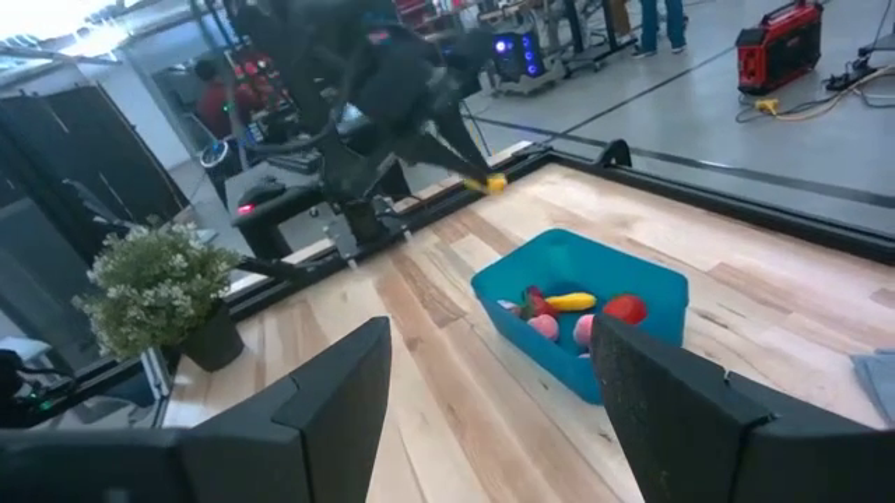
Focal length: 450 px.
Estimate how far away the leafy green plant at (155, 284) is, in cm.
53.6
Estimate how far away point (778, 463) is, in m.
0.053
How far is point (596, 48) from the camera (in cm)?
497.7
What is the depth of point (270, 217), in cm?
107.7
